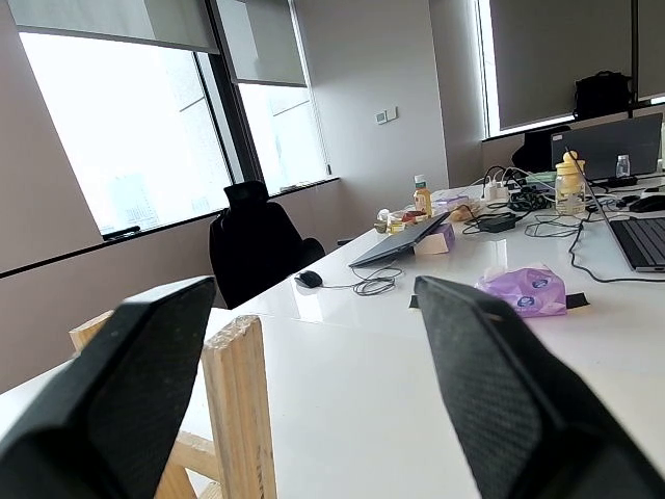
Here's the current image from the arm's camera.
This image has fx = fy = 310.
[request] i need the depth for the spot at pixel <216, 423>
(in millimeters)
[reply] 150 mm
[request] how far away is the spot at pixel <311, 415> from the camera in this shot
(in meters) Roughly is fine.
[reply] 0.42 m
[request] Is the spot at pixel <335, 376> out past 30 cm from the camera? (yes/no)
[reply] yes
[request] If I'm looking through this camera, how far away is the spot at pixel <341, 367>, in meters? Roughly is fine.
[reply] 0.51 m
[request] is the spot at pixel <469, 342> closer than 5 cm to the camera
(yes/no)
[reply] no
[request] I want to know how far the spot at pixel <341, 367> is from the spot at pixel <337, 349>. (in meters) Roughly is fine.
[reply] 0.05 m
